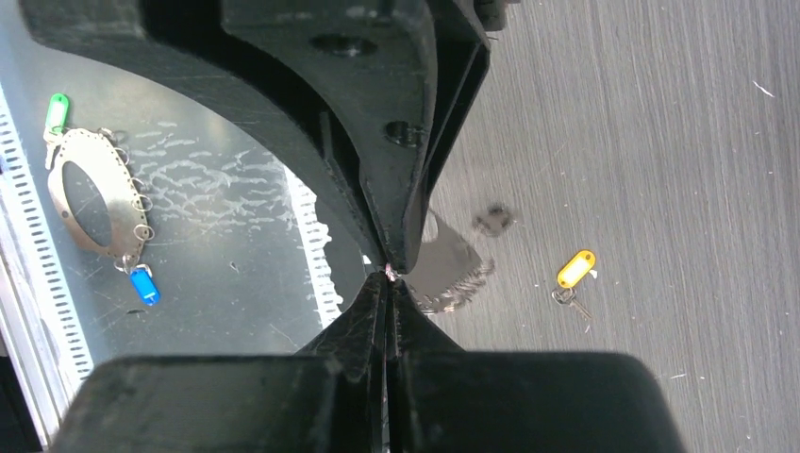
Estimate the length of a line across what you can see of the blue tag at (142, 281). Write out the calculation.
True size ≈ 5.2 cm
Edges: (136, 268), (153, 305)
Apparent size = √((153 - 136)² + (305 - 268)²) = 41 px
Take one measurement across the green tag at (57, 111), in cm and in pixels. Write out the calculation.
True size ≈ 5.0 cm
Edges: (54, 134), (61, 94)
Apparent size = √((61 - 54)² + (134 - 94)²) = 41 px
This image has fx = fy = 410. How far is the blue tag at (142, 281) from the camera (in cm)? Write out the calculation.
Depth = focal length × true size / apparent size = 410 × 5.2 / 41 = 52.0 cm
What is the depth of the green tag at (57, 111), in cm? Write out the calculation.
Depth = focal length × true size / apparent size = 410 × 5.0 / 41 = 50.0 cm
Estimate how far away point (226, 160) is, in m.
0.482
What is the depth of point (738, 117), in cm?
40.8
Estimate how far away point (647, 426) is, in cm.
3.1
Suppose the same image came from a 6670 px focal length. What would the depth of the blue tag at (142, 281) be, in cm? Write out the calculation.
Depth = focal length × true size / apparent size = 6670 × 5.2 / 41 = 846.0 cm
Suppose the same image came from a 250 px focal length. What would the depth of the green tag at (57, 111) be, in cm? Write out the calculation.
Depth = focal length × true size / apparent size = 250 × 5.0 / 41 = 30.5 cm
